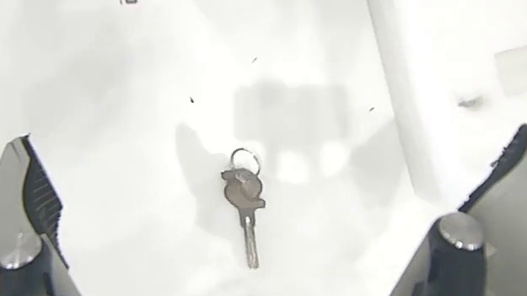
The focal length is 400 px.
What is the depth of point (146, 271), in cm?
26.1
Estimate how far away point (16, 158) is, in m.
0.100
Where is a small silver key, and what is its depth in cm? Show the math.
Pixel: (245, 204)
Edge pixels: (238, 149), (253, 268)
Span in the image = sqrt((253 - 238)**2 + (268 - 149)**2) = 120 px
Actual span ~ 7.7 cm
Depth = focal length * actual span / span in the image = 400 * 7.7 / 120 = 25.7 cm
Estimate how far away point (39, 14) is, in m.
0.270
